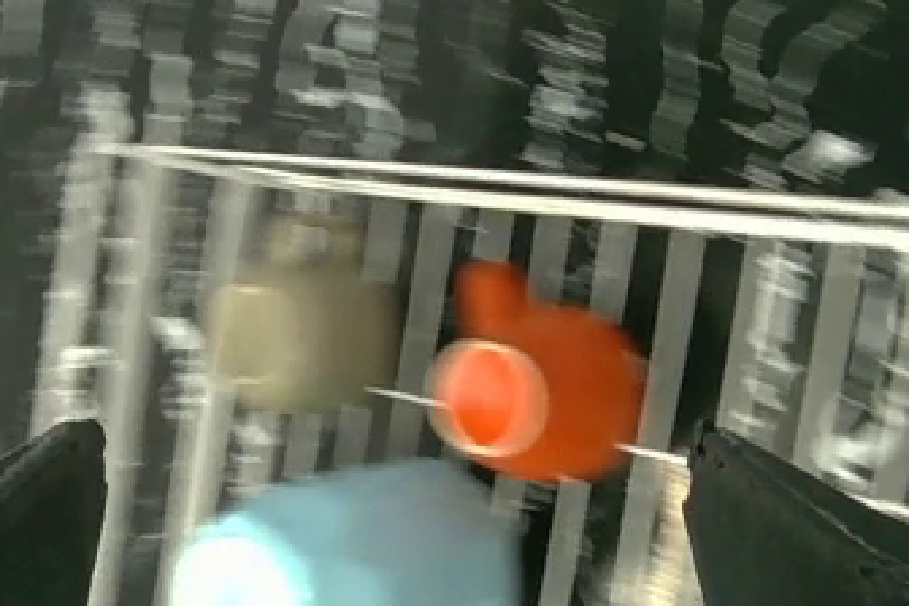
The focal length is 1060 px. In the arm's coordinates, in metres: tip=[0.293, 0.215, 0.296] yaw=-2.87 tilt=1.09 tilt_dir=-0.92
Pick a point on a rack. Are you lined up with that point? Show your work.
Rack: pixel (880, 344)
Spot straight below the gripper: (850, 429)
Gap right in the image ≈ 0.012 m
Gap up in the image ≈ 0.030 m
Image right, in the arm's axes = (cos(yaw), sin(yaw)) = (cos(-2.87), sin(-2.87)) = (-0.963, -0.268)
Image up, in the arm's axes = (-sin(yaw), cos(yaw)) = (0.268, -0.963)
Move = gap right × image right + gap up × image up = 0.012 × (-0.963, -0.268) + 0.030 × (0.268, -0.963) = (-0.004, -0.032) m
Target = tip + move = (0.293, 0.215) + (-0.004, -0.032) = (0.289, 0.183) m
Distance to move = √((-0.004)² + (-0.032)²) = 0.032 m
Lined up (within 0.02 m)? 0.032 ≥ 0.02, so no
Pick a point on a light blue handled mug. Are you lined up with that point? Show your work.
Light blue handled mug: pixel (350, 583)
Spot straight below the gripper: (850, 429)
Gap right in the image ≈ -0.119 m
Gap up in the image ≈ -0.046 m
Image right, in the arm's axes = (cos(yaw), sin(yaw)) = (cos(-2.87), sin(-2.87)) = (-0.963, -0.268)
Image up, in the arm's axes = (-sin(yaw), cos(yaw)) = (0.268, -0.963)
Move = gap right × image right + gap up × image up = -0.119 × (-0.963, -0.268) + (-0.046) × (0.268, -0.963) = (0.102, 0.076) m
Target = tip + move = (0.293, 0.215) + (0.102, 0.076) = (0.395, 0.291) m
Distance to move = √(0.102² + 0.076²) = 0.127 m
Lined up (within 0.02 m)? 0.127 ≥ 0.02, so no
